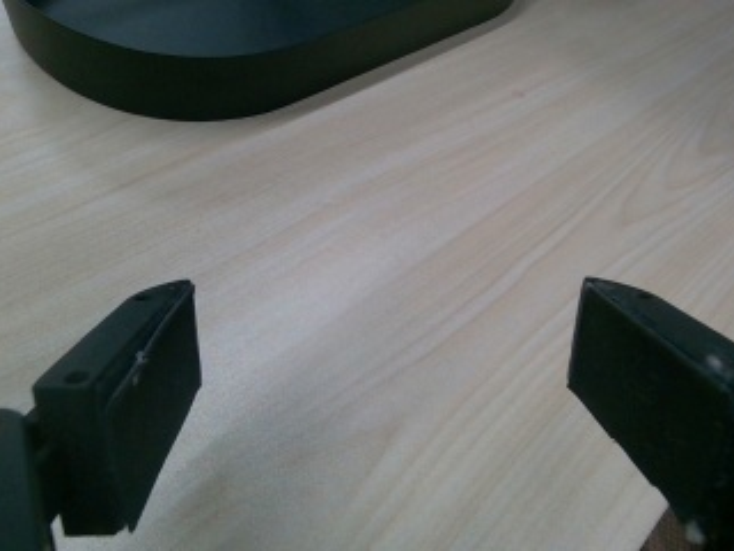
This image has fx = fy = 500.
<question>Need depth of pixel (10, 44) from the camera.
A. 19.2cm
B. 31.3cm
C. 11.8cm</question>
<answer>A</answer>
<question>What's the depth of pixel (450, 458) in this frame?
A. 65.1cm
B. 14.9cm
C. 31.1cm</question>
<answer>B</answer>
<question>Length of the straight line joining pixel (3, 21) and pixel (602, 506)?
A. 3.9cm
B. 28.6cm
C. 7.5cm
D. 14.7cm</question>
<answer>B</answer>
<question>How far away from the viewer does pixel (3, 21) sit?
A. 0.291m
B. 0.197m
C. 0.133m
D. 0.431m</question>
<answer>B</answer>
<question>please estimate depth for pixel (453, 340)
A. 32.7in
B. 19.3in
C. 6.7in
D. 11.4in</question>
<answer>C</answer>
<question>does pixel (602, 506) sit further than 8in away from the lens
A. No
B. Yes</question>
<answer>A</answer>
